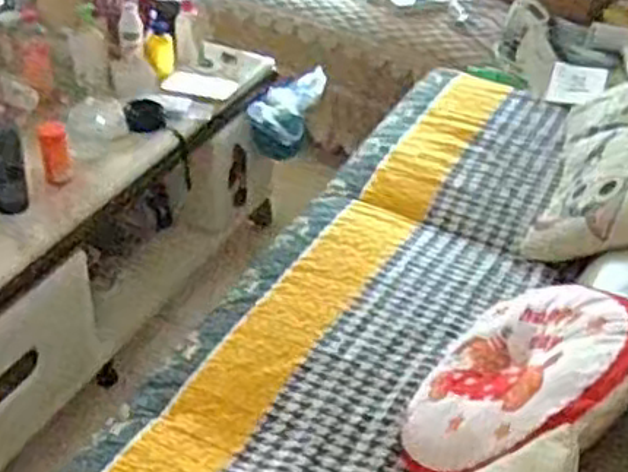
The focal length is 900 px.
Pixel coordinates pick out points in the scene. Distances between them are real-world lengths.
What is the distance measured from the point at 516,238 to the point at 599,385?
1.924 feet

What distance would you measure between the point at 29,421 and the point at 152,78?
719 mm

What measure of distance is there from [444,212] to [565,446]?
74.6 centimetres

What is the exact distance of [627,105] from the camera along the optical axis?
169.9 cm

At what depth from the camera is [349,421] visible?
4.205 ft

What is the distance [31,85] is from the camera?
173.7 cm

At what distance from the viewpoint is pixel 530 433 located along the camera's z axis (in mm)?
1033

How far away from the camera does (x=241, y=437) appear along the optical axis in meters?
1.260

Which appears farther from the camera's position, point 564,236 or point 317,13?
point 317,13

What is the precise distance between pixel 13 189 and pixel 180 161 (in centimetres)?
35.5

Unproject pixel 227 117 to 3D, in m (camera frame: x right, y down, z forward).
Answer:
(-0.176, -0.238, 1.818)

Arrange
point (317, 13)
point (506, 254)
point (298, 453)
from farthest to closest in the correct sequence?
1. point (317, 13)
2. point (506, 254)
3. point (298, 453)

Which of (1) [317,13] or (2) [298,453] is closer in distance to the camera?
(2) [298,453]

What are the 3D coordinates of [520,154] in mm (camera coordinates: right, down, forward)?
(399, -157, 1760)

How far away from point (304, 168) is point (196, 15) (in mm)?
477

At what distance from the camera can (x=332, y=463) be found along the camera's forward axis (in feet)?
4.052

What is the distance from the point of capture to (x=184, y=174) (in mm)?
1789

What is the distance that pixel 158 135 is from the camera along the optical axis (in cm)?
170.3

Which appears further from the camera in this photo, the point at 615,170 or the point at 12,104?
the point at 12,104

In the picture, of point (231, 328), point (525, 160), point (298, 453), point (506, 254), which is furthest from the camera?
point (525, 160)

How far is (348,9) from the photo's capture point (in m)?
2.197

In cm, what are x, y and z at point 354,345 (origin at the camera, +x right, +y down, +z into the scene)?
(6.2, 16.9, 138.1)

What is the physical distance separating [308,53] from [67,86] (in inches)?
25.55
